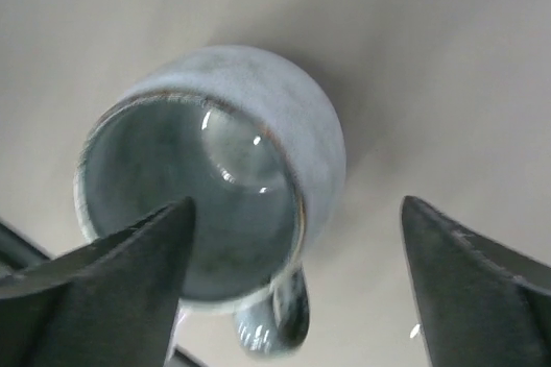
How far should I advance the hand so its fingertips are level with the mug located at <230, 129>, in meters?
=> 0.066 m.
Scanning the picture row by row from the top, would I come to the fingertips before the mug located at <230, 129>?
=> No.
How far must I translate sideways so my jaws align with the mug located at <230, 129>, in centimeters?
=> 3.7 cm left.
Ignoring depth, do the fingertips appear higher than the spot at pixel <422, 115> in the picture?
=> No.
